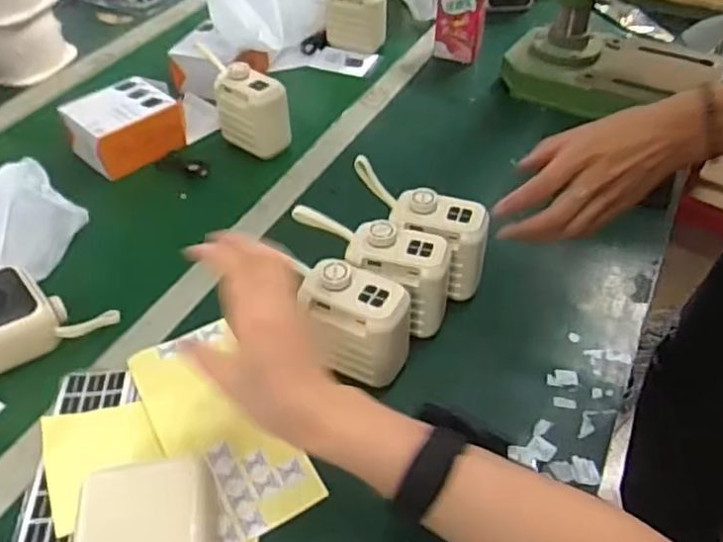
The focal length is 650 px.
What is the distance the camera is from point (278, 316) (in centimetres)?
42.8

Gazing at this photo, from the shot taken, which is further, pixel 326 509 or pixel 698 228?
pixel 698 228

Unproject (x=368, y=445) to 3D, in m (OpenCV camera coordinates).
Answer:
(0.004, 0.110, 0.411)

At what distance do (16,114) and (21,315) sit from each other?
0.457 meters

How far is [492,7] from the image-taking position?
1119 mm

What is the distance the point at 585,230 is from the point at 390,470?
10.49 inches

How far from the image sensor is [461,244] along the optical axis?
1.928ft

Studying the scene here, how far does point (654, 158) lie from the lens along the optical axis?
1.699 feet

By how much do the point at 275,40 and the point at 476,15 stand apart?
297 mm

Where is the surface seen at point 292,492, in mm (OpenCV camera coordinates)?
(-52, 168, 497)

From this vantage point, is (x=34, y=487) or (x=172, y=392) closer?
(x=34, y=487)

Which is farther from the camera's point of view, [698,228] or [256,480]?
[698,228]

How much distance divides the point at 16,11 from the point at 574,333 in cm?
85.6

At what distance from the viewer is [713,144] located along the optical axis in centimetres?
53.1

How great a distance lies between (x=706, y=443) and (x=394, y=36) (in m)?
0.842

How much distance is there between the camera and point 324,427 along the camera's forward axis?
0.416 metres

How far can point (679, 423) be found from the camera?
3.306 ft

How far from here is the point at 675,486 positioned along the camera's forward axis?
3.447 ft

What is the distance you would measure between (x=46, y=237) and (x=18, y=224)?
2.9cm

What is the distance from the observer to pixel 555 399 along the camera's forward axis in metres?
0.555

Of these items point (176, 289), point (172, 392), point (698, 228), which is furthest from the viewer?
point (698, 228)

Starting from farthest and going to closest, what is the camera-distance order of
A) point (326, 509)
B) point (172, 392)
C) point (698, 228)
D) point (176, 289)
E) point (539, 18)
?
point (698, 228), point (539, 18), point (176, 289), point (172, 392), point (326, 509)

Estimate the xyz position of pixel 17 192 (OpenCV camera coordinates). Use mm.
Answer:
(-354, -81, 675)
